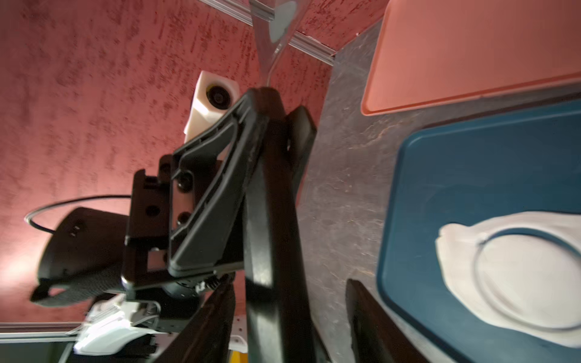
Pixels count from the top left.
The bare pink tray seen at <457, 50>: offset from the fingertips, in the hand frame? (Unit: centimeters) Digits only. Use signs: + is right and down and forward.
(25.6, -11.1, 29.6)

What direction, left or right, puts the gripper in line with the blue tray seen at <479, 169>?
right

How far does the arm still need to advance before the fingertips are even with the blue tray seen at <479, 169>? (Unit: centimeters) Digits only.
16.9

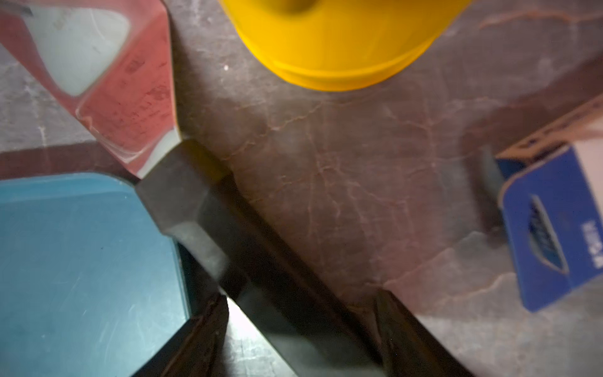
The blue tray seen at <95, 307>: offset from the fingertips, in the hand frame? (Unit: centimeters) Digits only. Positive means right and down and forward.
(-10.3, 1.2, 0.6)

